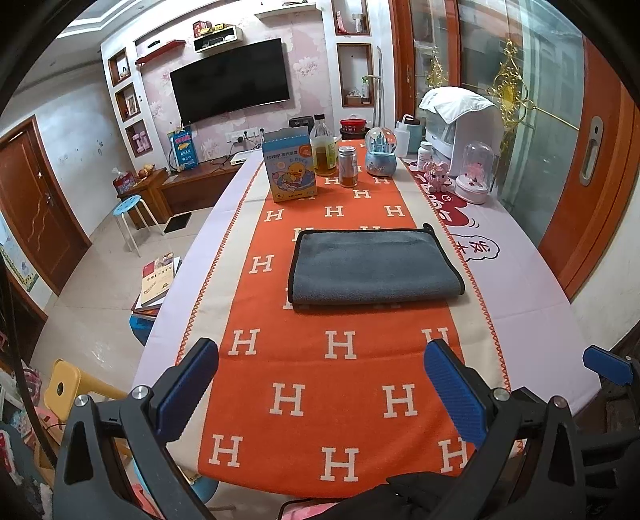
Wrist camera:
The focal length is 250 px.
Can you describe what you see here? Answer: I see a living room with a table in front of me, covered by an orange runner with a pattern of letter H's, holding a folded cloth and a group of items at its far end, with a wall-mounted TV behind and gripper jaws at the bottom of the view.
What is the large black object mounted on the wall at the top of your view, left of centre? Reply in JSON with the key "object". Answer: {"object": "television"}
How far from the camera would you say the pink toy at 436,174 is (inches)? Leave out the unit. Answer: 23.9
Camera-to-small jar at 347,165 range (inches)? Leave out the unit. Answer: 25.1
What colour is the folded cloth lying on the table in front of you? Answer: The folded cloth is dark grey with black edging.
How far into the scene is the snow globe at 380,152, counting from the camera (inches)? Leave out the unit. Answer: 26.8
